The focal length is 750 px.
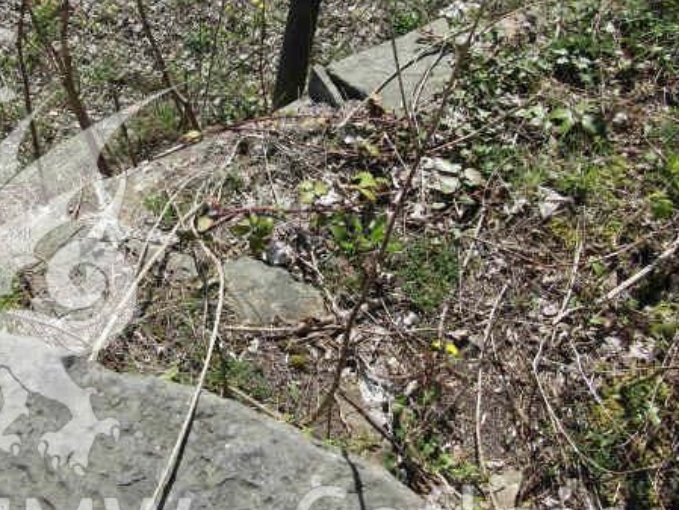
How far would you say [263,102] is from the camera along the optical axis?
12.6 ft

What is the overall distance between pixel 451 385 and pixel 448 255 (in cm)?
49

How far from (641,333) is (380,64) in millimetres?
1659

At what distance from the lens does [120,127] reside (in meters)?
3.47

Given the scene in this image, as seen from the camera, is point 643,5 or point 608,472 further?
point 643,5

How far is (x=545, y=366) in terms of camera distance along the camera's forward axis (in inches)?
96.8

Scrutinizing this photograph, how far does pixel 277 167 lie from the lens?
2994mm

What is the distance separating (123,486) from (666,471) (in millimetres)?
1501

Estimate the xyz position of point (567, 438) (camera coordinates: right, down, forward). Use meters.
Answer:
(0.66, 0.53, 2.28)

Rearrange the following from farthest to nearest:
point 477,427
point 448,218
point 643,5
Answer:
point 643,5 → point 448,218 → point 477,427

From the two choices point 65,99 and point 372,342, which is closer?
point 372,342

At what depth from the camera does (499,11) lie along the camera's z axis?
377cm

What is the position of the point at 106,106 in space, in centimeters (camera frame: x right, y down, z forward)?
(-123, -79, 383)

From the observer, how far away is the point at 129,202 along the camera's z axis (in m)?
2.89

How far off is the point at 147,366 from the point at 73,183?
1117 millimetres

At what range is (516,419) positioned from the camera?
2357 millimetres

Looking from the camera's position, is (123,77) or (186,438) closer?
(186,438)

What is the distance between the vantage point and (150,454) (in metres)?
1.90

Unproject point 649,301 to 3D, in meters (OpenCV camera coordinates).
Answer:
(1.02, 0.15, 2.60)

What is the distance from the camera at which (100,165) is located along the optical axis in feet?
10.6

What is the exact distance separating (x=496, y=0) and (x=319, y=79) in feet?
3.75

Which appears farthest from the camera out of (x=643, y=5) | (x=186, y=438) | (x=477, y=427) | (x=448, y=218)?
(x=643, y=5)

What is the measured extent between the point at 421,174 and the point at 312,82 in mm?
878
